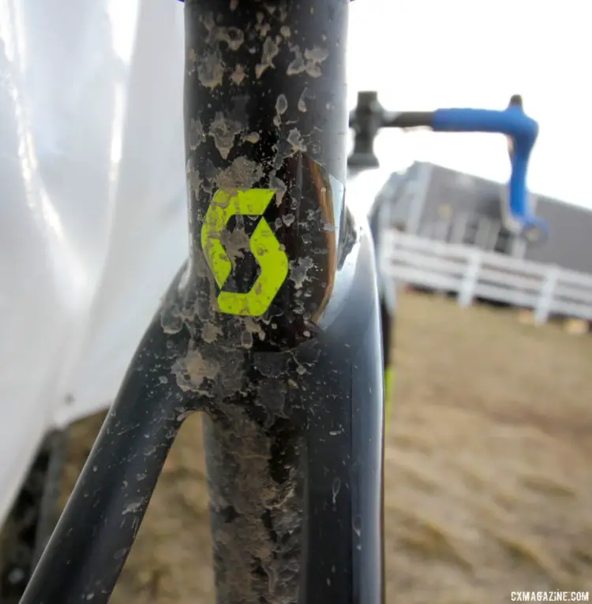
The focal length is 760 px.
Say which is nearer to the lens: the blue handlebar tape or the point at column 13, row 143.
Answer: The point at column 13, row 143 is the nearer one.
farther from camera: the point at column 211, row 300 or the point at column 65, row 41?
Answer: The point at column 65, row 41 is farther.
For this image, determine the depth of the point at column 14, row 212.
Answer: That's 79.8 centimetres.
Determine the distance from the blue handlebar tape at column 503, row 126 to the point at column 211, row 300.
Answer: Best guess: 46.3 centimetres.
